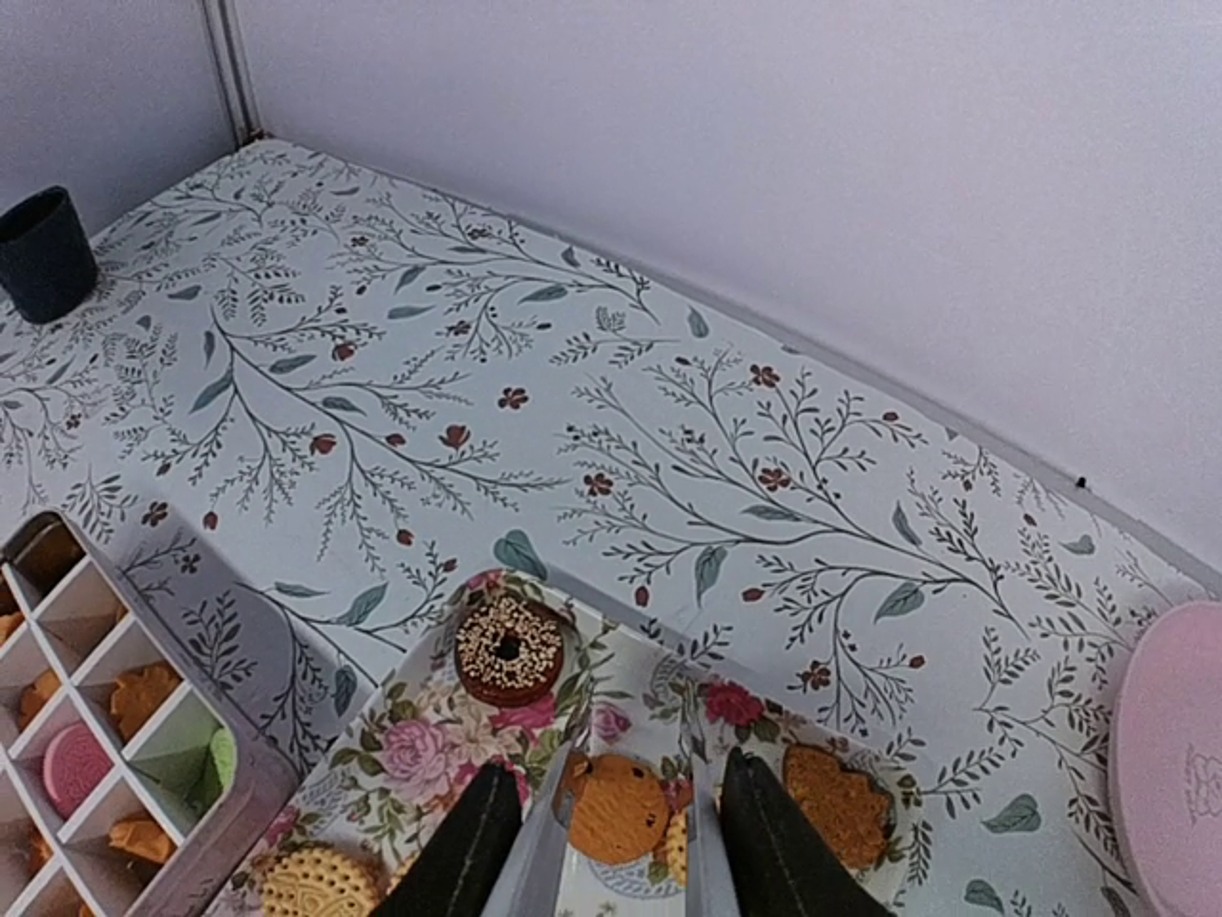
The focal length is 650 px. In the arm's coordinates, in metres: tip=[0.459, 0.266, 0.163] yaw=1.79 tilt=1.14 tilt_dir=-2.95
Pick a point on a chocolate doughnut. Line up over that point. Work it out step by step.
Chocolate doughnut: at (510, 640)
Going straight down, the gripper lands at: (603, 858)
Error right in the image ≈ -0.036 m
Error up in the image ≈ 0.084 m
Image right, in the arm's axes = (cos(yaw), sin(yaw)) = (cos(1.79), sin(1.79)) = (-0.217, 0.976)
Image up, in the arm's axes = (-sin(yaw), cos(yaw)) = (-0.976, -0.217)
Move = error right * image right + error up * image up = -0.036 * (-0.217, 0.976) + 0.084 * (-0.976, -0.217) = (-0.074, -0.053) m
Goal = tip + move = (0.459, 0.266) + (-0.074, -0.053) = (0.385, 0.213) m
Distance to move = sqrt((-0.074)^2 + (-0.053)^2) = 0.091 m
Already lined up (within 0.02 m)? 0.091 >= 0.02, so no
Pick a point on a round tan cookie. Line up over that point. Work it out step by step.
Round tan cookie: at (312, 883)
Going straight down, the gripper lands at: (603, 858)
Error right in the image ≈ -0.106 m
Error up in the image ≈ -0.019 m
Image right, in the arm's axes = (cos(yaw), sin(yaw)) = (cos(1.79), sin(1.79)) = (-0.217, 0.976)
Image up, in the arm's axes = (-sin(yaw), cos(yaw)) = (-0.976, -0.217)
Move = error right * image right + error up * image up = -0.106 * (-0.217, 0.976) + (-0.019) * (-0.976, -0.217) = (0.042, -0.099) m
Goal = tip + move = (0.459, 0.266) + (0.042, -0.099) = (0.501, 0.167) m
Distance to move = sqrt(0.042^2 + (-0.099)^2) = 0.108 m
Already lined up (within 0.02 m)? 0.108 >= 0.02, so no
